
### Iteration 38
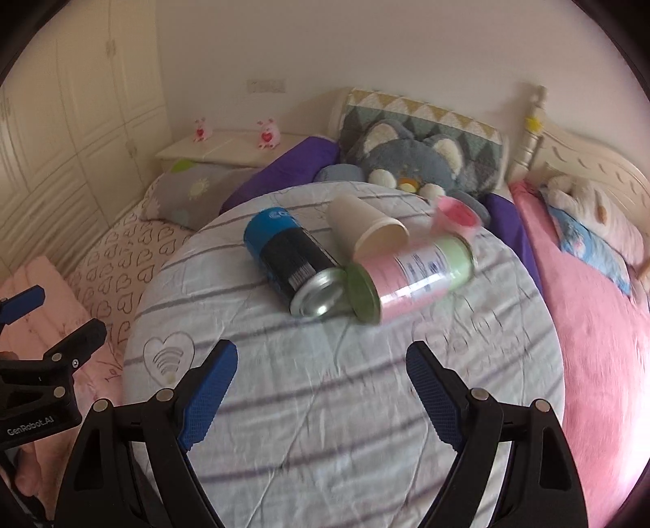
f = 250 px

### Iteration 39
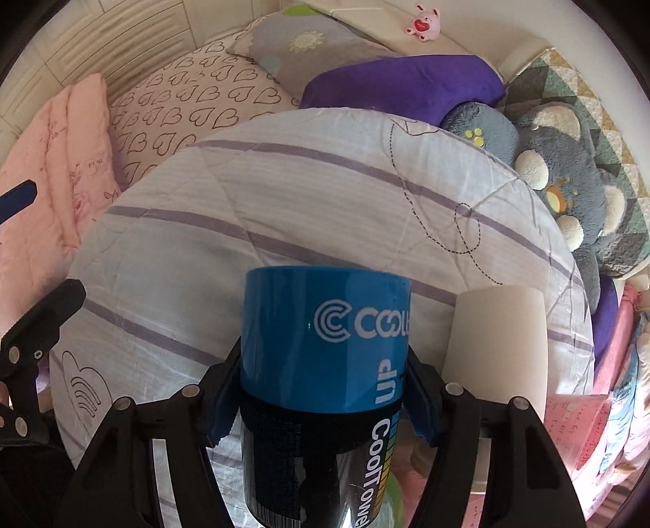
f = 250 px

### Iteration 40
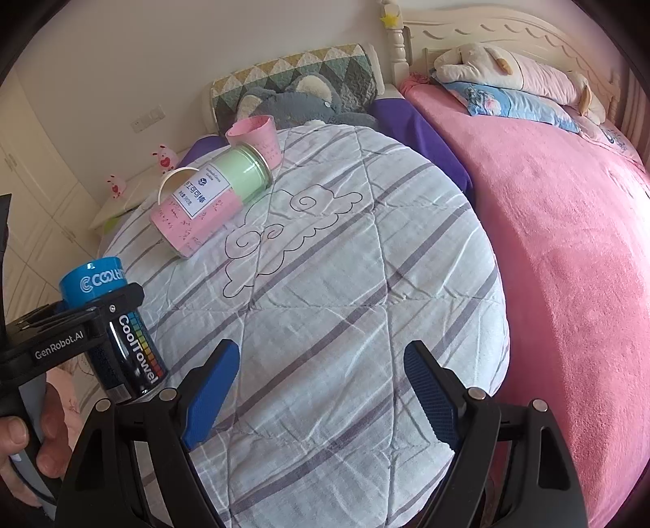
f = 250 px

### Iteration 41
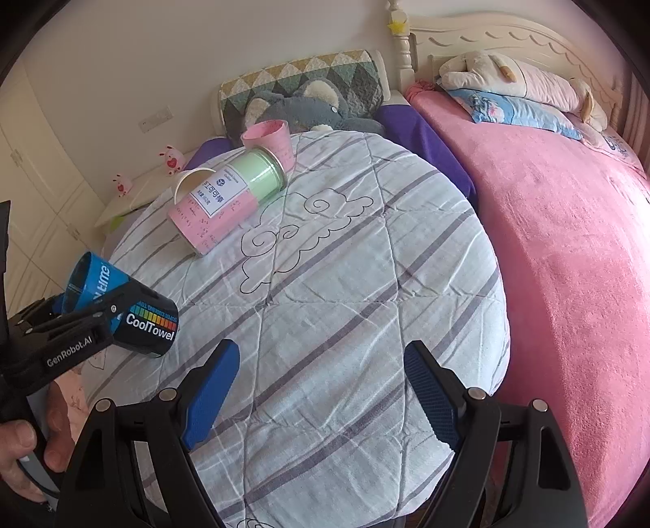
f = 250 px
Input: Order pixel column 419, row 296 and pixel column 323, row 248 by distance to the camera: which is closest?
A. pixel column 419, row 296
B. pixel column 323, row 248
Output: A. pixel column 419, row 296
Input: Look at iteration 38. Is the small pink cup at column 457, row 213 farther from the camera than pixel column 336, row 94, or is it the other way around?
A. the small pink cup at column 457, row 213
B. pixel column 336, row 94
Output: B. pixel column 336, row 94
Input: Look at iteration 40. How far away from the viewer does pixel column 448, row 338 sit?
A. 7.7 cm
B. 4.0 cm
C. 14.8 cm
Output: C. 14.8 cm
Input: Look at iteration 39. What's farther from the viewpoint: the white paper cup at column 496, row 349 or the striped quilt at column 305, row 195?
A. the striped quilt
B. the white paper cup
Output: A. the striped quilt
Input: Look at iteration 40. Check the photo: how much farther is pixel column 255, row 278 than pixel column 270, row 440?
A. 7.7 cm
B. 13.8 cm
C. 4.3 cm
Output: A. 7.7 cm
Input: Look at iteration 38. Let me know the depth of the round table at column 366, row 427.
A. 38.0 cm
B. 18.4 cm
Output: B. 18.4 cm
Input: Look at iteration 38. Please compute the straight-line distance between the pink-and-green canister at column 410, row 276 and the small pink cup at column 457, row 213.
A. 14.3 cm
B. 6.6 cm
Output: A. 14.3 cm
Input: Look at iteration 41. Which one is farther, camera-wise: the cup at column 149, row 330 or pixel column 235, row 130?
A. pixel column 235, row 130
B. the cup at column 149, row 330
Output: A. pixel column 235, row 130
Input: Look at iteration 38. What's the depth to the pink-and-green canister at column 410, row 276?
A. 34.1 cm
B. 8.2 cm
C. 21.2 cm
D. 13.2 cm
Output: C. 21.2 cm
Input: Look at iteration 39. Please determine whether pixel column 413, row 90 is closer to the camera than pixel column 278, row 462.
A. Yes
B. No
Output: B. No
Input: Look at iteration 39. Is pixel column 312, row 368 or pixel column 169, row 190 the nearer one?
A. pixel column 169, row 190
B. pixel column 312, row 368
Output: B. pixel column 312, row 368
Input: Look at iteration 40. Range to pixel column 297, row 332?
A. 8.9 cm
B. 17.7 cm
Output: B. 17.7 cm
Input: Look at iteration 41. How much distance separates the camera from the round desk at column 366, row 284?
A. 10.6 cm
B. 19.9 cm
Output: B. 19.9 cm
